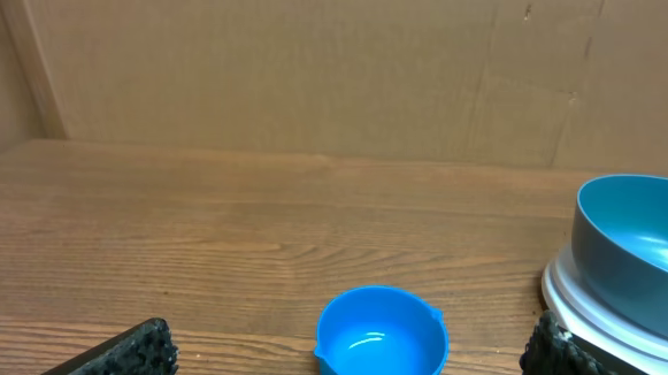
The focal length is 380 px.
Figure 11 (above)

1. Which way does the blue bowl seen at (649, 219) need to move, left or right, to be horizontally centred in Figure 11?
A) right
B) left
B)
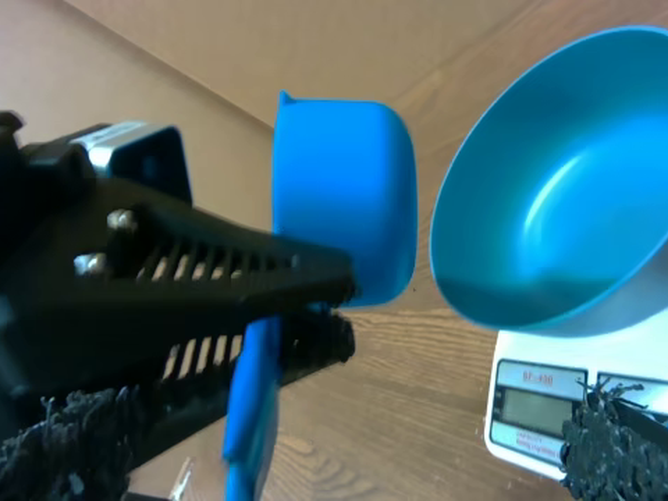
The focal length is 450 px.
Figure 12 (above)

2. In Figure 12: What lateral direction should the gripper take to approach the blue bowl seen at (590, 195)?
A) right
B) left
A)
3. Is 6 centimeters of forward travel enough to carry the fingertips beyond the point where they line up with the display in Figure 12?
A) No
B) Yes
A)
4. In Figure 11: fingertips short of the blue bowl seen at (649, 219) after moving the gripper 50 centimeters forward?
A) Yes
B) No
B)
